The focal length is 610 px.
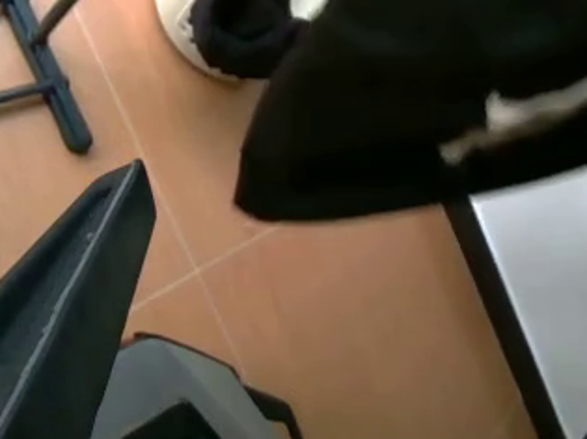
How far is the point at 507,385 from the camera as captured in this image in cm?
177.7

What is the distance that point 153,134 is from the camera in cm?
117.5

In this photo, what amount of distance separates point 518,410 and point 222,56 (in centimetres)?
138.2

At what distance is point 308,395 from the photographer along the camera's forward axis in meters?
1.313

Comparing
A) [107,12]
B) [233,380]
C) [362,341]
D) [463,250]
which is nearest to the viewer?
[233,380]

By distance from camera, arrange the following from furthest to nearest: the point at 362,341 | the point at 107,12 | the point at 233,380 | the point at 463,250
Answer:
1. the point at 463,250
2. the point at 362,341
3. the point at 107,12
4. the point at 233,380

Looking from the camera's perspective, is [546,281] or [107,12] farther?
[546,281]

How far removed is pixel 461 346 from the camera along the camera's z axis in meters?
1.675

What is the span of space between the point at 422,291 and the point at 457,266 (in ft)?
0.594

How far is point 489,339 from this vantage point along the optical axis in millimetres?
1762

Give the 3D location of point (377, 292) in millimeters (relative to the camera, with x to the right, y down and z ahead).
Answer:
(212, 182, 1508)

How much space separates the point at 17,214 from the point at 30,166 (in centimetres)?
8.4

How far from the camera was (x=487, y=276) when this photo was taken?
1.747 metres

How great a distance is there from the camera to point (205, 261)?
121.4 centimetres

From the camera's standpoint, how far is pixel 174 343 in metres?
0.866

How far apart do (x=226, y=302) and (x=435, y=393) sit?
2.209 ft

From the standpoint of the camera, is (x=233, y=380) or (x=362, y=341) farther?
(x=362, y=341)

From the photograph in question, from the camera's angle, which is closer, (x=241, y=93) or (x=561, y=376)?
(x=241, y=93)

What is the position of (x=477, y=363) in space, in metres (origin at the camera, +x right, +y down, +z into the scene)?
(0.528, 0.411, 1.708)

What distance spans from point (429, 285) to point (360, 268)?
264 millimetres

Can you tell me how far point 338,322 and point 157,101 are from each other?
63.2 cm

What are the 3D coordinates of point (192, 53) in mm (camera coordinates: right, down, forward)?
(-195, -330, 1209)

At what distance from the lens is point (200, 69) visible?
4.175 feet
